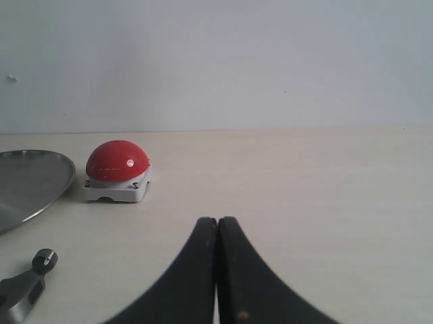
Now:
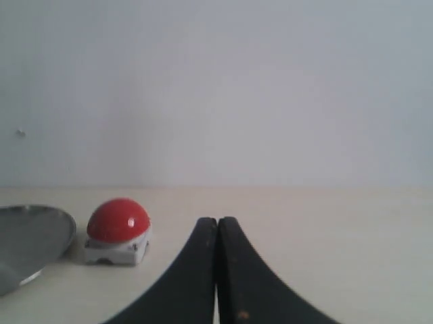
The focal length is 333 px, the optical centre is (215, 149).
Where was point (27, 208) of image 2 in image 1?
[24, 153]
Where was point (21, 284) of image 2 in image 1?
[22, 222]
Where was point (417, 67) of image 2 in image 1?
out of view
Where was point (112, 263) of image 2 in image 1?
[113, 201]
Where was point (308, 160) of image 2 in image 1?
[309, 100]
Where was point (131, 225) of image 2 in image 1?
[130, 165]
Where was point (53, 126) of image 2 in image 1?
[42, 68]
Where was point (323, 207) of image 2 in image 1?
[323, 147]
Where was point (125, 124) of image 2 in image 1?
[118, 64]
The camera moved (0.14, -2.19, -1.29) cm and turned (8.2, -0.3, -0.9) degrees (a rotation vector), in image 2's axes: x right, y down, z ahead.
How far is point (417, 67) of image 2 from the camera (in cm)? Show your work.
In image 1: out of view, so can't triangulate
Depth by eye ≈ 59.5 cm
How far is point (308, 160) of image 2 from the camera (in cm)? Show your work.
In image 1: (309, 100)
Lens distortion: small
With the camera's turn undone = (309, 100) rotated by (-8.2, 0.3, 0.9) degrees = (310, 149)
Shift in y = 149 − 160 = -11 px
Pixels from centre = 149 − 149 = 0 px
Depth = (focal length × move down − pixels from centre × move ahead) / shift = (333 × (-2.19) − 0 × (-1.29)) / (-11) = (-729.27 − 0) / (-11) = -729.27 / (-11) = 66.3 cm
